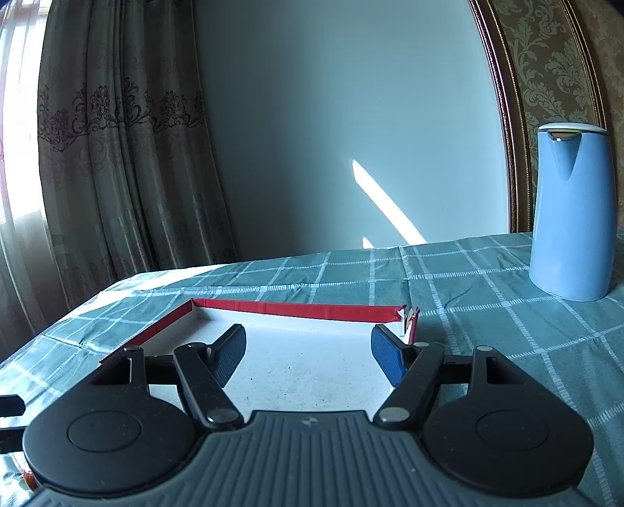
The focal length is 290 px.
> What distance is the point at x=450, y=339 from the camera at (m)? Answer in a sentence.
Along the camera's viewing axis, the point at x=450, y=339 is 0.276 m out.
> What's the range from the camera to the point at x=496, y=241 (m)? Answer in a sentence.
The depth of the point at x=496, y=241 is 0.513 m.
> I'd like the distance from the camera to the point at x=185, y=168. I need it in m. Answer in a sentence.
The camera sees the point at x=185, y=168 at a depth of 1.172 m.
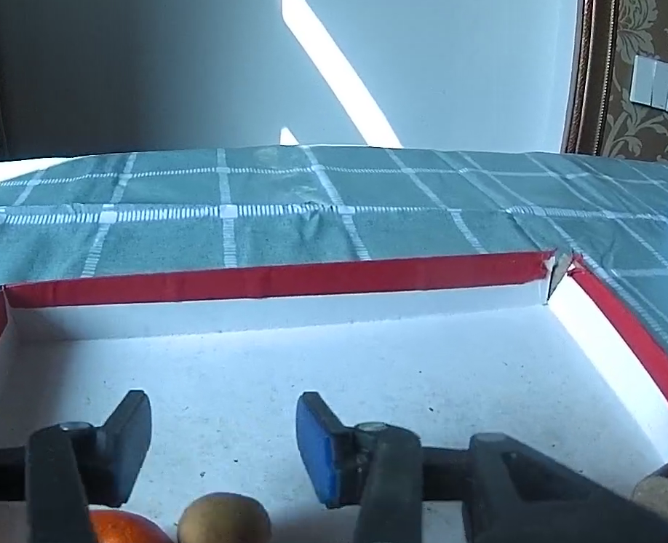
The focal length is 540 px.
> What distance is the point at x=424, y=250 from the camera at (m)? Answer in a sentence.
Along the camera's viewing axis, the point at x=424, y=250 is 0.380 m out.
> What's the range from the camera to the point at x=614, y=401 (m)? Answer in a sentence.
The depth of the point at x=614, y=401 is 0.253 m.
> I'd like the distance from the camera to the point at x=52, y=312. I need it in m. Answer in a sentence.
The camera sees the point at x=52, y=312 at a depth of 0.245 m.
